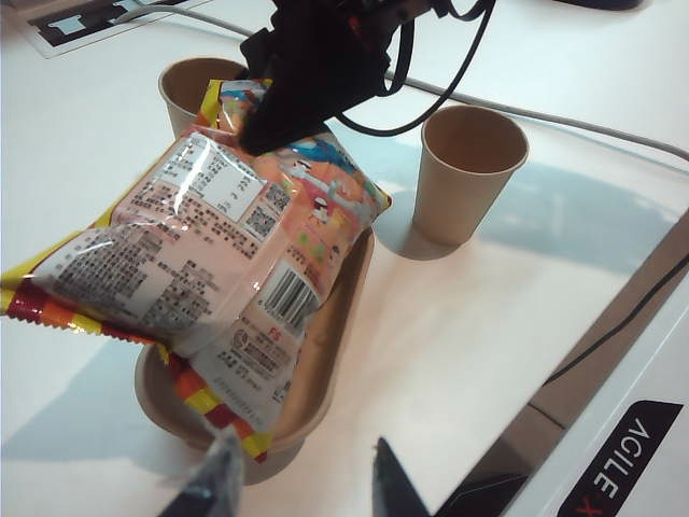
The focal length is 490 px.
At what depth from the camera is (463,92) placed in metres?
0.528

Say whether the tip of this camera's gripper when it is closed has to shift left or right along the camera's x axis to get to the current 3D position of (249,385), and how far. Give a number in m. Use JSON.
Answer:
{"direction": "left", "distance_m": 0.036}

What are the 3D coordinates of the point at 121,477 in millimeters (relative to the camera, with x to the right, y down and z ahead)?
(-136, 127, 286)

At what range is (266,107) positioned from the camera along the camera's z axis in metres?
0.244

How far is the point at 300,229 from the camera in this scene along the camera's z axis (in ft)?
0.776

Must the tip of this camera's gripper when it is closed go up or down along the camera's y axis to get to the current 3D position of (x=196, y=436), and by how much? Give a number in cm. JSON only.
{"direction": "down", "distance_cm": 5.2}

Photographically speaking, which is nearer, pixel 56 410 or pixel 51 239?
pixel 56 410

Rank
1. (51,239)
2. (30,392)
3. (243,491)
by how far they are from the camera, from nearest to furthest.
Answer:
(243,491) < (30,392) < (51,239)

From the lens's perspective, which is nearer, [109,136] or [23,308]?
[23,308]

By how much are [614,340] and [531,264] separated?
0.083 meters

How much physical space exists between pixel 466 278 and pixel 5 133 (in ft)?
1.385

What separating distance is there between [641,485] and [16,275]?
13.90 inches

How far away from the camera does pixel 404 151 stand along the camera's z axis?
1.534ft

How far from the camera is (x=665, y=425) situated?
33.1cm

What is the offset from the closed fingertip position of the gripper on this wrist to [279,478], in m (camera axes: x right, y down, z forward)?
(-0.035, 0.093, 0.198)

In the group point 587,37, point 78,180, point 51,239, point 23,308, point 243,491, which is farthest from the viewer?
point 587,37

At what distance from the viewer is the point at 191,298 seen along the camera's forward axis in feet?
0.649

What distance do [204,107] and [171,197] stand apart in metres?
0.063

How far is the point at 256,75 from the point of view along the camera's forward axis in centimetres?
28.3

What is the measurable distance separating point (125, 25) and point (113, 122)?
0.534 feet

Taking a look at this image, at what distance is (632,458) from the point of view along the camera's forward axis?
1.032 ft

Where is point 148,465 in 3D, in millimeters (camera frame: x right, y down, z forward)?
(-122, 122, 291)

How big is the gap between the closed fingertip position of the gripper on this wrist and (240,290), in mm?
124

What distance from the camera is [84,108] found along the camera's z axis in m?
0.462

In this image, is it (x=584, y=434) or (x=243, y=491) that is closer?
(x=243, y=491)

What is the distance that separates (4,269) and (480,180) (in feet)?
1.137

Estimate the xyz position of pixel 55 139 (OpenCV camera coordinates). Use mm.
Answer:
(-265, -107, 437)
